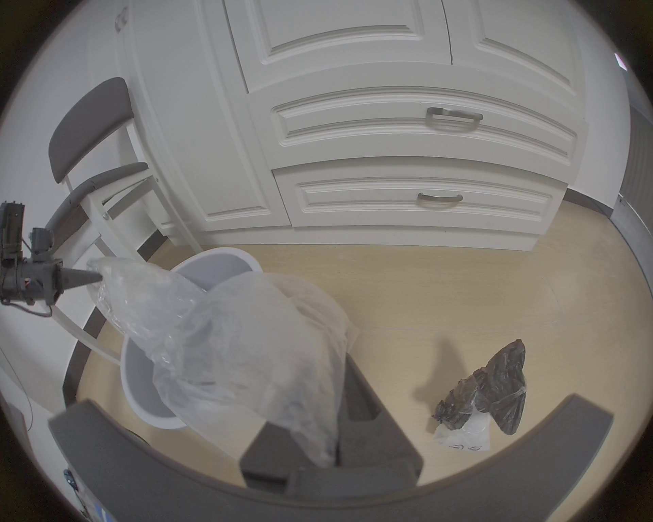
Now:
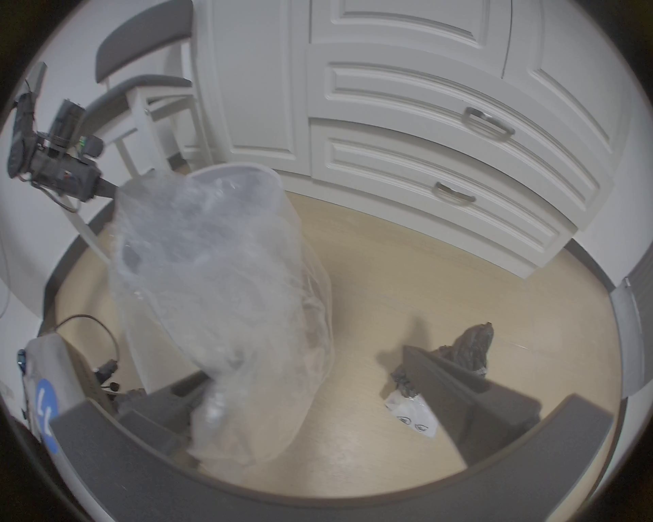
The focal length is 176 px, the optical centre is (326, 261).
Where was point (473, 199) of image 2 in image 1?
[460, 198]
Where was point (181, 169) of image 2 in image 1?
[163, 248]
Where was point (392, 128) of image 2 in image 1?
[357, 156]
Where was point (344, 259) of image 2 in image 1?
[350, 303]
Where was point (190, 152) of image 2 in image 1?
[167, 228]
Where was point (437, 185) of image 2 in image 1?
[419, 196]
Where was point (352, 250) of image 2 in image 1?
[355, 290]
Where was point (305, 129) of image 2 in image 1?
[271, 182]
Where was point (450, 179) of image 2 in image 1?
[430, 186]
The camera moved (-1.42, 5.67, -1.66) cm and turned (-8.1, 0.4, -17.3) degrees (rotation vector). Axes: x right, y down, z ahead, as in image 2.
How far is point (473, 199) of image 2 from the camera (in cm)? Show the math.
Match in image 1: (460, 198)
Lens distortion: too large to triangulate
Depth ~ 33.6 cm
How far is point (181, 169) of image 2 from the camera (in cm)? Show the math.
Match in image 1: (163, 248)
Lens distortion: too large to triangulate
Depth ~ 80.8 cm
